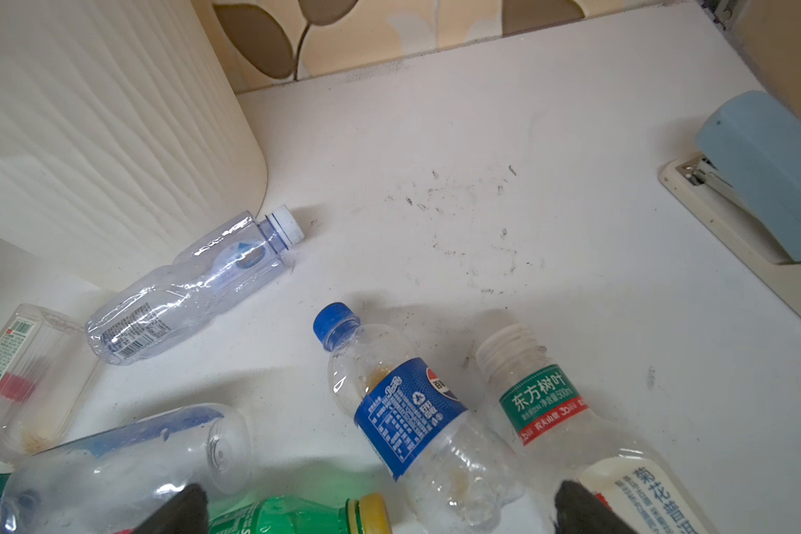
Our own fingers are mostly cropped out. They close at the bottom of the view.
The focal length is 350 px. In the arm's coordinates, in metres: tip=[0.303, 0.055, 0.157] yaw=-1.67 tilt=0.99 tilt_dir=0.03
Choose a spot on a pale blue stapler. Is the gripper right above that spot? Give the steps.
Pale blue stapler: pixel (781, 198)
Where the gripper would land: (416, 513)
Offset right in the image: about 0.233 m
Offset up in the image: about 0.160 m
Image right, in the arm's axes = (cos(yaw), sin(yaw)) = (cos(-1.67), sin(-1.67)) = (-0.099, -0.995)
Image up, in the arm's axes = (-sin(yaw), cos(yaw)) = (0.995, -0.099)
Move = offset right * image right + offset up * image up = 0.233 * (-0.099, -0.995) + 0.160 * (0.995, -0.099) = (0.136, -0.248) m
New position = tip + move = (0.303, 0.055) + (0.136, -0.248) = (0.439, -0.193) m
Distance to move = sqrt(0.136^2 + (-0.248)^2) = 0.283 m
Lined up (within 0.02 m)? 0.283 >= 0.02, so no
